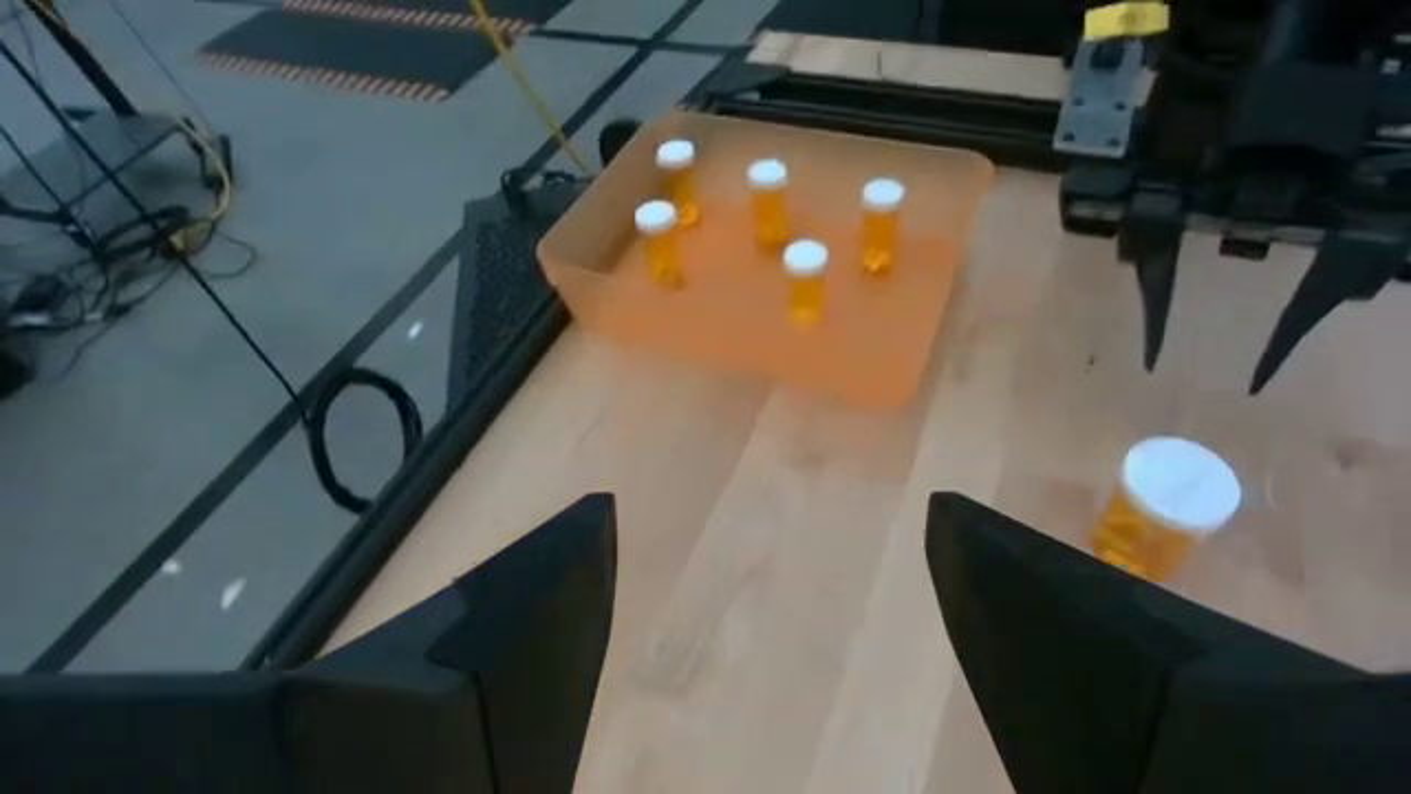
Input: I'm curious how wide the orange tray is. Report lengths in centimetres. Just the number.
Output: 25.7
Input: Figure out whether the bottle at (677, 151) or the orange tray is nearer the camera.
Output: orange tray
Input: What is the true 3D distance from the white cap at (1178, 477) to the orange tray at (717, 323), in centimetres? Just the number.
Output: 24.3
